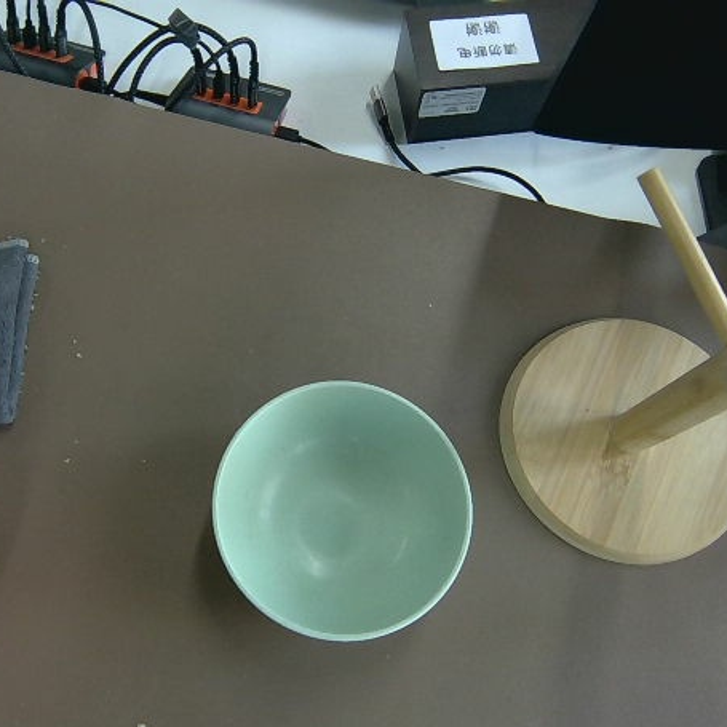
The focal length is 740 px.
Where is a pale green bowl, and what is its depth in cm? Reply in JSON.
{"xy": [342, 504], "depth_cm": 42.7}
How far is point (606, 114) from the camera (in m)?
0.460
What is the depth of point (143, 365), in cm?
46.8
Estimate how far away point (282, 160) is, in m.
0.513
